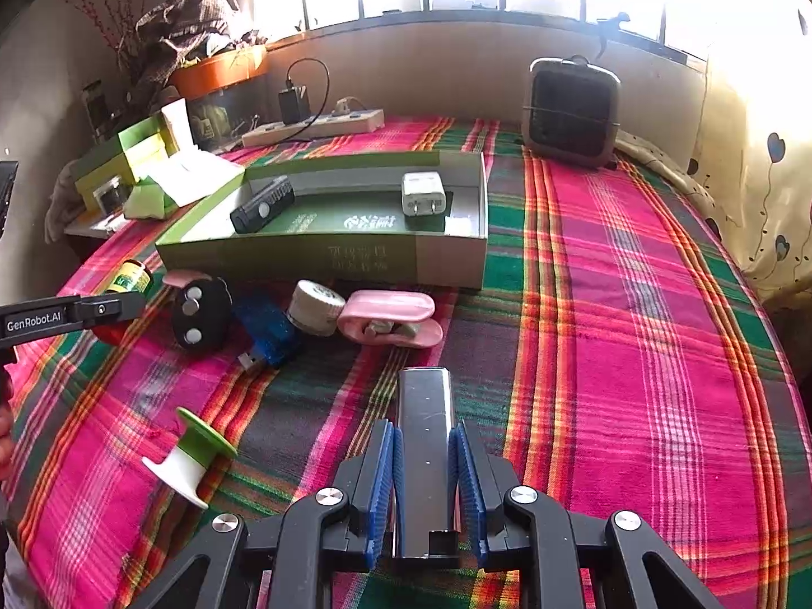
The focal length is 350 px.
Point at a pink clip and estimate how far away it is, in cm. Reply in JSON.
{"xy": [368, 317], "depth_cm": 15.7}
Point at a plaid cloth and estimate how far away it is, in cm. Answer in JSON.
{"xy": [614, 358], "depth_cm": 16.0}
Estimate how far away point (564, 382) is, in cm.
15.2
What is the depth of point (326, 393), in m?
0.155
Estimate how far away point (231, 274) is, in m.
0.211
